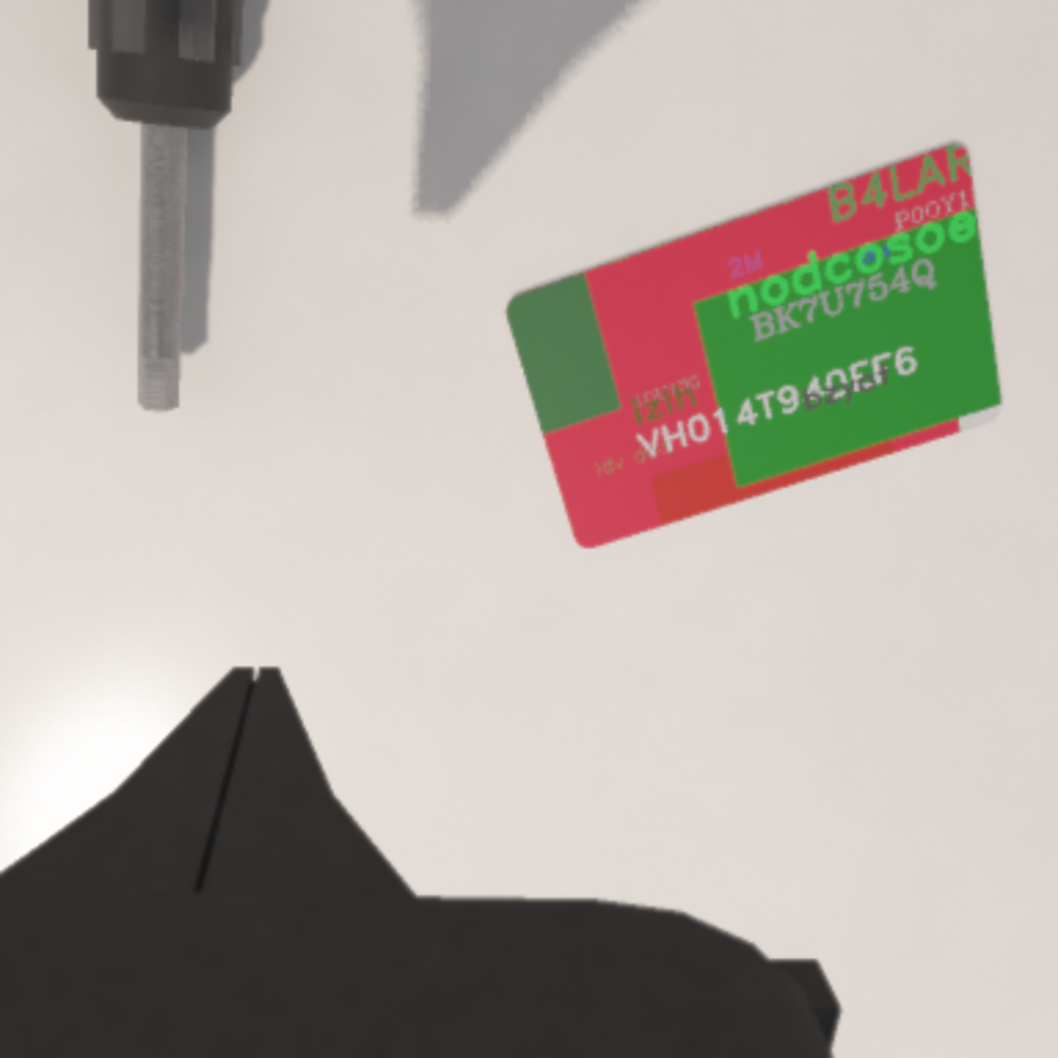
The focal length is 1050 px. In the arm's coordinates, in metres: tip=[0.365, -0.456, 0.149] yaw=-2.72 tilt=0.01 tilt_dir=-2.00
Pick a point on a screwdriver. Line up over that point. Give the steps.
Screwdriver: pixel (169, 92)
Spot straight below the gripper: (296, 508)
Gap right in the image ≈ -0.017 m
Gap up in the image ≈ 0.077 m
Image right, in the arm's axes = (cos(yaw), sin(yaw)) = (cos(-2.72), sin(-2.72)) = (-0.912, -0.409)
Image up, in the arm's axes = (-sin(yaw), cos(yaw)) = (0.409, -0.912)
Move = gap right × image right + gap up × image up = -0.017 × (-0.912, -0.409) + 0.077 × (0.409, -0.912) = (0.047, -0.063) m
Goal = tip + move = (0.365, -0.456) + (0.047, -0.063) = (0.412, -0.519) m
Length of the move = √(0.047² + (-0.063)²) = 0.079 m
Already lined up (within 0.02 m)? 0.079 ≥ 0.02, so no
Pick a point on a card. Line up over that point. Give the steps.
Card: pixel (764, 351)
Spot straight below the gripper: (296, 508)
Gap right in the image ≈ 0.089 m
Gap up in the image ≈ 0.034 m
Image right, in the arm's axes = (cos(yaw), sin(yaw)) = (cos(-2.72), sin(-2.72)) = (-0.912, -0.409)
Image up, in the arm's axes = (-sin(yaw), cos(yaw)) = (0.409, -0.912)
Move = gap right × image right + gap up × image up = 0.089 × (-0.912, -0.409) + 0.034 × (0.409, -0.912) = (-0.067, -0.067) m
Goal = tip + move = (0.365, -0.456) + (-0.067, -0.067) = (0.298, -0.523) m
Length of the move = √((-0.067)² + (-0.067)²) = 0.095 m
Already lined up (within 0.02 m)? 0.095 ≥ 0.02, so no
